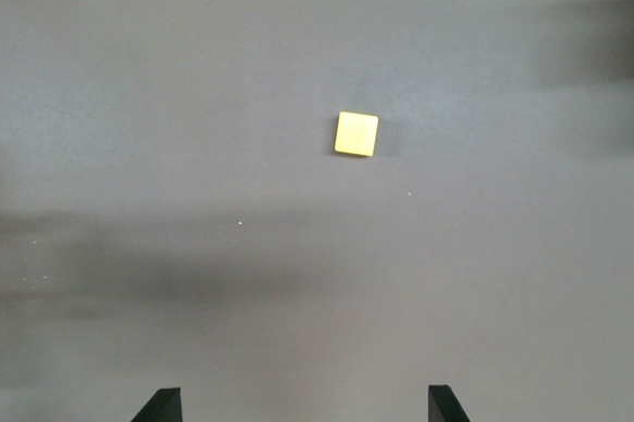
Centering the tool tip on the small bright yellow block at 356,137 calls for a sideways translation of 4.3 centimetres right.
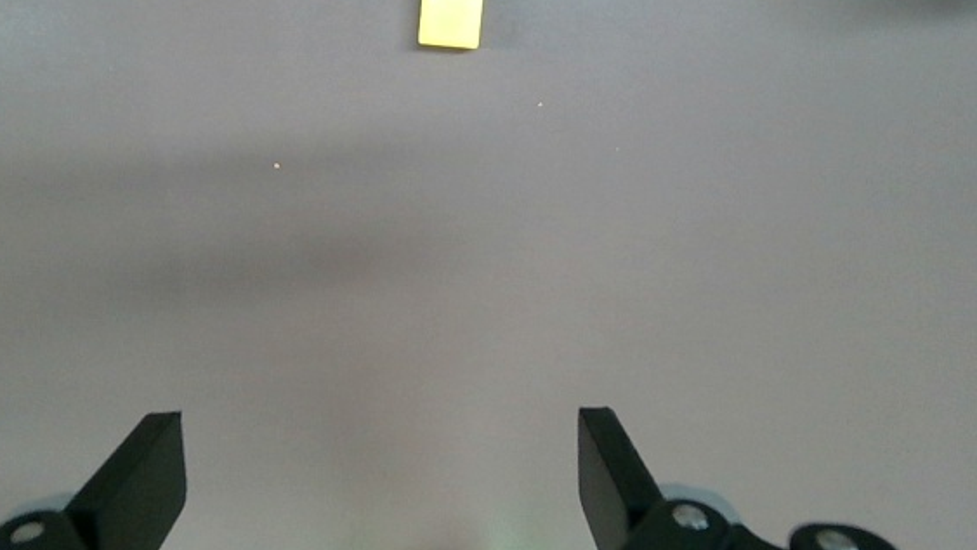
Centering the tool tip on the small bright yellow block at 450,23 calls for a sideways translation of 3.4 centimetres right.
